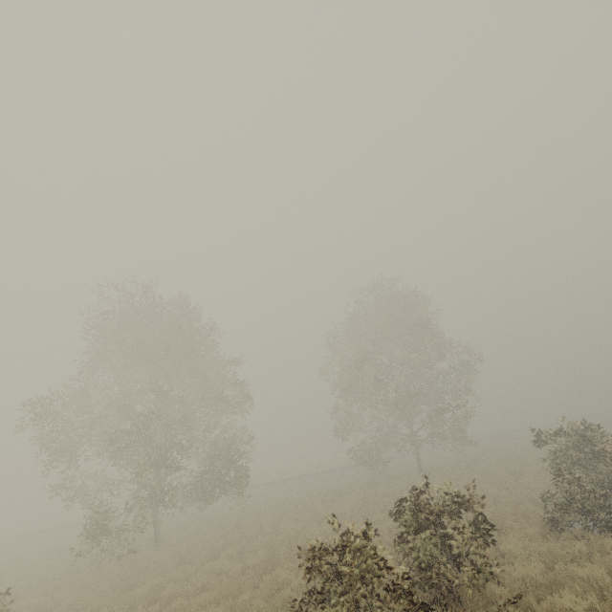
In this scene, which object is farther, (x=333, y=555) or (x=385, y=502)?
(x=385, y=502)

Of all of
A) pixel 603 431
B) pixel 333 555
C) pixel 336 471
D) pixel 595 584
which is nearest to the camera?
pixel 333 555

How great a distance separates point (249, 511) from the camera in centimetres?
2548

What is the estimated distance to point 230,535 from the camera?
17703 millimetres

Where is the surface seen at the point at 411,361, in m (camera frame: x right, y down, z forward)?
(9.81, 5.20, 28.42)

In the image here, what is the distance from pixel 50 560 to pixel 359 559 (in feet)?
77.4

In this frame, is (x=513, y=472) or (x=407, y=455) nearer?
(x=513, y=472)

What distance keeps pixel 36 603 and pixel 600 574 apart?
67.0ft

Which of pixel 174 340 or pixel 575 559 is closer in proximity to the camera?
pixel 575 559

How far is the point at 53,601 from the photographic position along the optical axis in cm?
1341

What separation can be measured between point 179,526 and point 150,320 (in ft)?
53.5

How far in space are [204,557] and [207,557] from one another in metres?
0.24

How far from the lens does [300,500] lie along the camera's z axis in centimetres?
2547

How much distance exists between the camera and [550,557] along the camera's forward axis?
9.39 metres

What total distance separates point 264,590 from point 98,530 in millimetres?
10457

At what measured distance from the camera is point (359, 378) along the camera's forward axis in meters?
27.4

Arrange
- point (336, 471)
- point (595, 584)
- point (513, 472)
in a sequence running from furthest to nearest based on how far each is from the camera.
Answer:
point (336, 471)
point (513, 472)
point (595, 584)

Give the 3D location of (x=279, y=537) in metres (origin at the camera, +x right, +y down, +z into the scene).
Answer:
(-1.38, 12.16, 16.05)

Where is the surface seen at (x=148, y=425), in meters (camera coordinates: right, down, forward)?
(-9.24, 6.99, 17.97)

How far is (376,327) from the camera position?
29.8m
